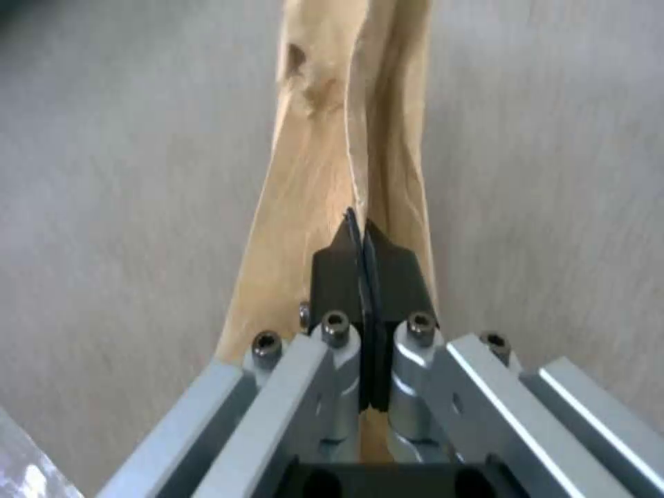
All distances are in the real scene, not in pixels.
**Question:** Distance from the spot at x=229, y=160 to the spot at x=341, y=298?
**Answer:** 207 mm

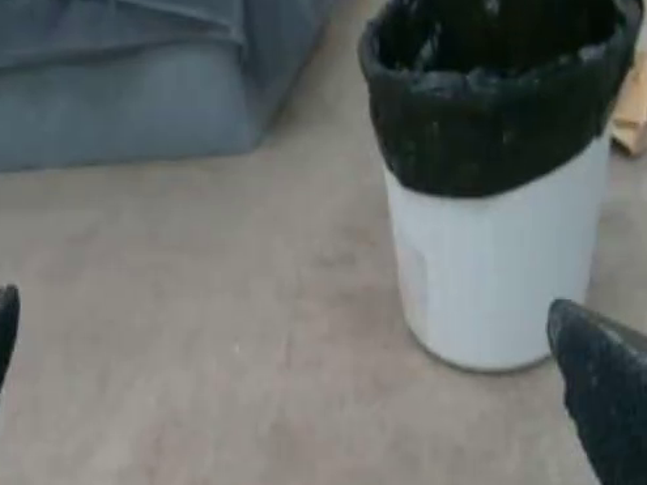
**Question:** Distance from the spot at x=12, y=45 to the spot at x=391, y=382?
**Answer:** 872 mm

